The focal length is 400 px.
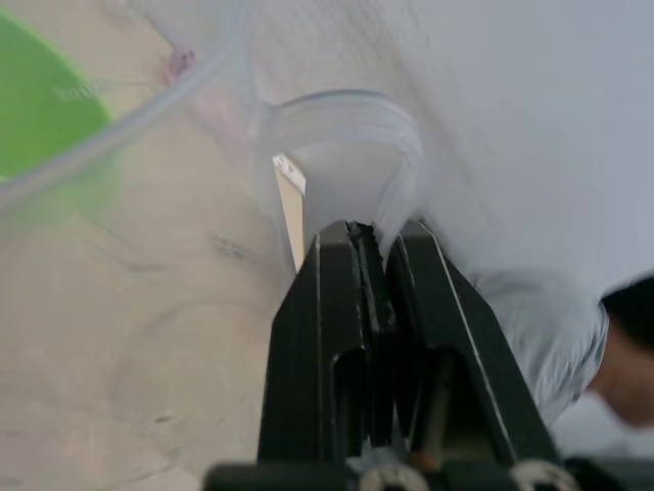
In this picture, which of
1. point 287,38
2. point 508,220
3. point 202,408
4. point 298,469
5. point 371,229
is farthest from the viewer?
point 508,220

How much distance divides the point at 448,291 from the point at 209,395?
0.790ft

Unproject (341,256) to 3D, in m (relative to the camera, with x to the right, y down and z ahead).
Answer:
(0.002, 0.002, 0.068)

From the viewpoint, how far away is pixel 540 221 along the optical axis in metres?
0.85

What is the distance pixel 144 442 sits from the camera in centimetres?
22.5

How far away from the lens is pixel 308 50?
2.054 ft

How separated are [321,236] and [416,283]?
0.061ft

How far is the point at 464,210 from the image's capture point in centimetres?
84.9

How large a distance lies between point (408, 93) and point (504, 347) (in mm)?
682

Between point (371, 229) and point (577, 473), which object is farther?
point (371, 229)

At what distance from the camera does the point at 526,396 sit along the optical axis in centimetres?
6.2

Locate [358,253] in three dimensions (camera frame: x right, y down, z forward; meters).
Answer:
(0.005, 0.002, 0.071)

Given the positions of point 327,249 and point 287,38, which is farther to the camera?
point 287,38

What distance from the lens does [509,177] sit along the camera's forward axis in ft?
2.67

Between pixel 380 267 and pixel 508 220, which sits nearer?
pixel 380 267

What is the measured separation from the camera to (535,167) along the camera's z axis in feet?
2.61

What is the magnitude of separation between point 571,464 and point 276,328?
4.6 cm

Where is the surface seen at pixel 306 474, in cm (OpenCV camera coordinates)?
(-0.3, 3.1, 5.4)

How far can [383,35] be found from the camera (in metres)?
0.62

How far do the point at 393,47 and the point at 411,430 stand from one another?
67.1 centimetres

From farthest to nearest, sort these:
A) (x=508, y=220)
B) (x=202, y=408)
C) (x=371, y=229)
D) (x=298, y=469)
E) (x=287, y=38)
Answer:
(x=508, y=220), (x=287, y=38), (x=202, y=408), (x=371, y=229), (x=298, y=469)

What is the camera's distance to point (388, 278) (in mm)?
68
